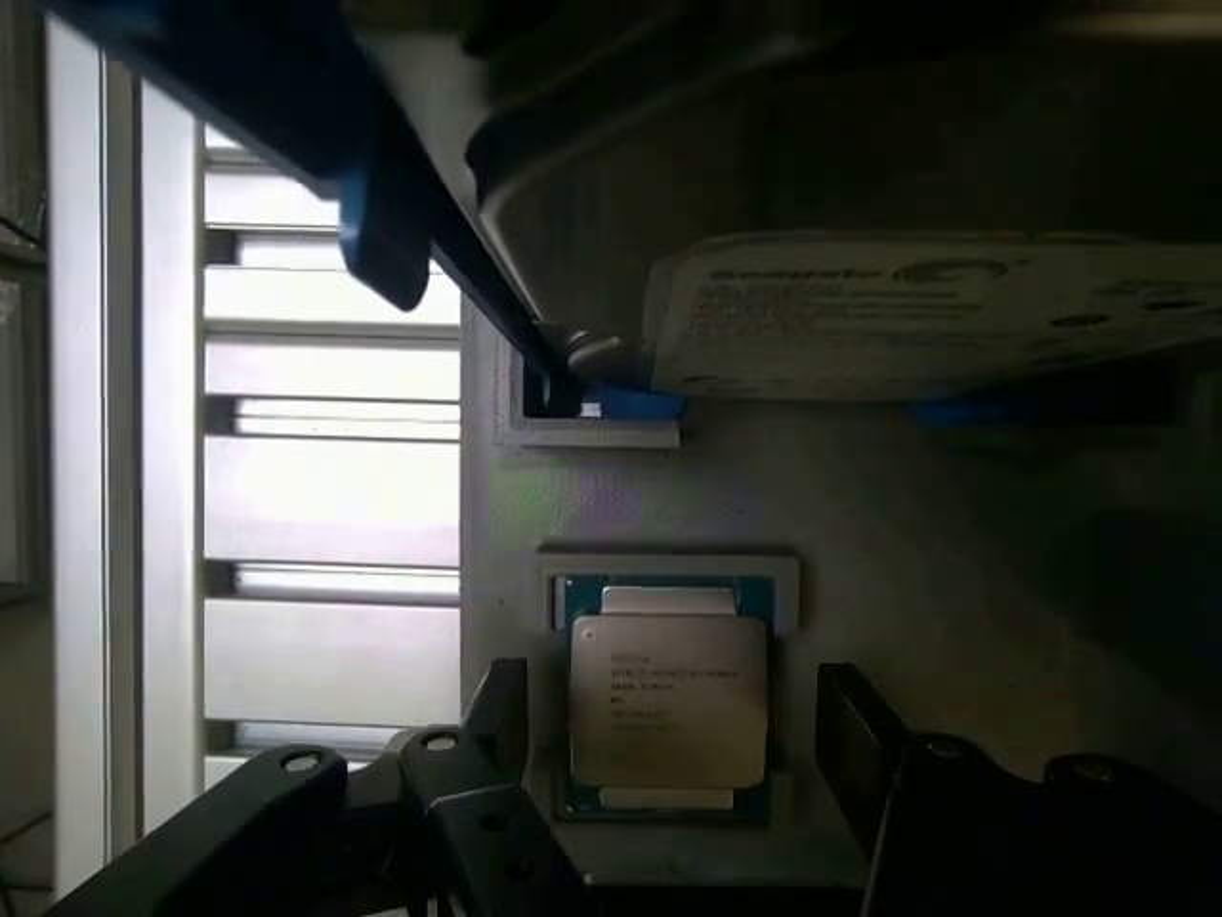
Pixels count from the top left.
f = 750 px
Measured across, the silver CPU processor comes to 0.041 meters.
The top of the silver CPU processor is 0.017 meters above the table.
